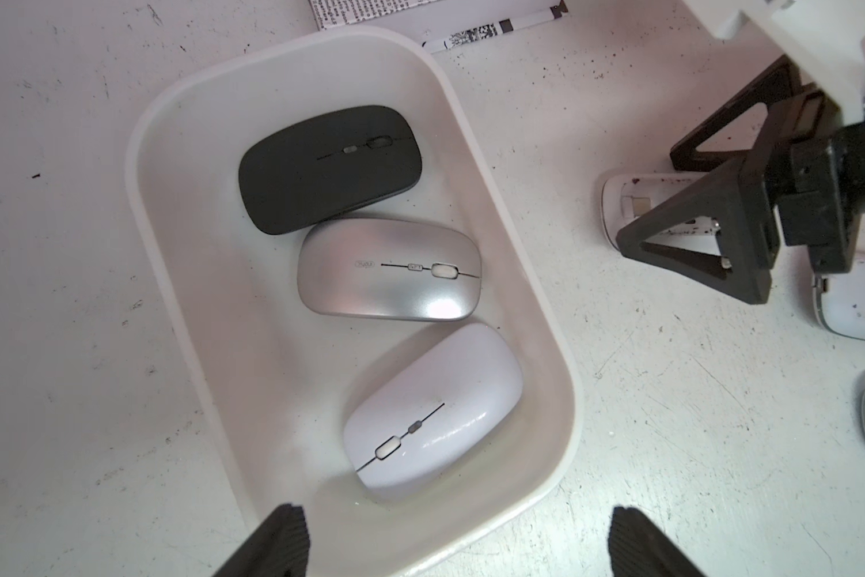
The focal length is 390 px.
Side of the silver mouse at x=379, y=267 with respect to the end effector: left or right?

left

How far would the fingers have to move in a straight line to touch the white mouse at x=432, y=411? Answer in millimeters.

Distance is 127 mm.

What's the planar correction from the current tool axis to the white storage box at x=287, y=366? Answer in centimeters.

Move the gripper 11.3 cm to the left and 4.7 cm down.

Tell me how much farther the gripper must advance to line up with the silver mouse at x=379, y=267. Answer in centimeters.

15.1 cm or so.

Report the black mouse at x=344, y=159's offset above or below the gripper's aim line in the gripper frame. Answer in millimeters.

In the gripper's frame, the vertical correction needed to align with the black mouse at x=344, y=159 is 58 mm up.

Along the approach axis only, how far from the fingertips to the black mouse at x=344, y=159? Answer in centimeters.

18.8 cm from the fingertips.

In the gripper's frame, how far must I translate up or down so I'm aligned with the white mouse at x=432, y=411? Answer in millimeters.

In the end effector's frame, the vertical correction needed to align with the white mouse at x=432, y=411 is 59 mm down.

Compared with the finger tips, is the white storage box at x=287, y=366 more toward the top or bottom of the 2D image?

The white storage box at x=287, y=366 is nearer the top of the 2D image than the finger tips.

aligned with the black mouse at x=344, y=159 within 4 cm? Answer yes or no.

no

